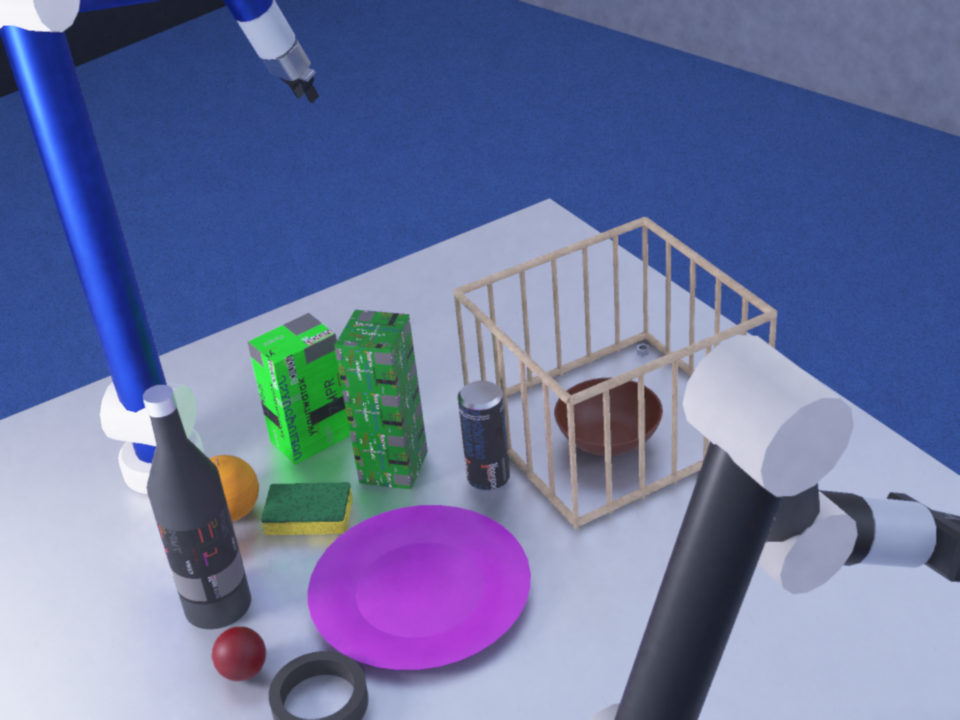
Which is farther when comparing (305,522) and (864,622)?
(305,522)

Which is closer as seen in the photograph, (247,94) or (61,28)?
(61,28)

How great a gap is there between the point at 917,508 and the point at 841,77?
3307 millimetres

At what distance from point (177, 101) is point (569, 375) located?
322.7 cm

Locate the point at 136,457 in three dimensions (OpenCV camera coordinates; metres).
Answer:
(-0.427, 0.121, 1.683)

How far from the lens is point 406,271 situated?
6.687ft

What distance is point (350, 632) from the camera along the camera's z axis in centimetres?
145.6

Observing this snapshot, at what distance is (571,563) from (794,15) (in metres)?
3.163

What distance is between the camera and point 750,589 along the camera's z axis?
4.835 feet

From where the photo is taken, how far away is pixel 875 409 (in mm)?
3074

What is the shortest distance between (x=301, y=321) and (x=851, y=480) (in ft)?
2.261

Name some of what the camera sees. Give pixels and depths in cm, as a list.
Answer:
- can (484,435): 157.6 cm
- box (382,398): 156.7 cm

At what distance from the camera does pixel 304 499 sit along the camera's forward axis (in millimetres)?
1608

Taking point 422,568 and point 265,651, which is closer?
point 265,651

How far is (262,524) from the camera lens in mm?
1591

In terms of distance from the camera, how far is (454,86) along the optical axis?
459.1 centimetres

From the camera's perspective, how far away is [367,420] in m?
1.594

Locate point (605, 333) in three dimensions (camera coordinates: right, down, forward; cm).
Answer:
(17.3, -3.7, 187.2)
